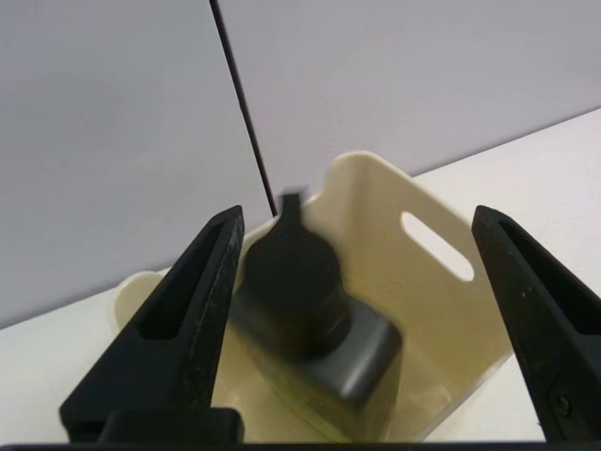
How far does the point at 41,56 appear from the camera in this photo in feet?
0.618

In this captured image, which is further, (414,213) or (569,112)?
(569,112)

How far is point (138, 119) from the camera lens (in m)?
0.225

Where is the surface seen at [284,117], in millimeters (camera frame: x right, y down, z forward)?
(-10, -67, 253)

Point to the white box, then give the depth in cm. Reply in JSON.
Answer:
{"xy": [468, 326], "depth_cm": 19.2}

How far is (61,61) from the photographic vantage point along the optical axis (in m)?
0.192

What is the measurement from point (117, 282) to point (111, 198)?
8.2 cm

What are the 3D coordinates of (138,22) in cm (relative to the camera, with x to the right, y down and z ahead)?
(-7.5, -9.4, 19.2)

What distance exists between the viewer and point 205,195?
277 mm

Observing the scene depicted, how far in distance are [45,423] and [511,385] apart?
0.278 metres

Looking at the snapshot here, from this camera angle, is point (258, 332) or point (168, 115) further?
point (168, 115)

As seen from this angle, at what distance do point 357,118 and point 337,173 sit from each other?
97 millimetres

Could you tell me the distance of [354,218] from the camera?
8.23 inches

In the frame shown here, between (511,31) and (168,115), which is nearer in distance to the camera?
(168,115)

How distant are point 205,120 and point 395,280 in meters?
0.142

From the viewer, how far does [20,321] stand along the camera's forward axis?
0.987ft

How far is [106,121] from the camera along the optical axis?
219 mm

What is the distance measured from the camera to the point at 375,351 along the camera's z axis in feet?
0.466
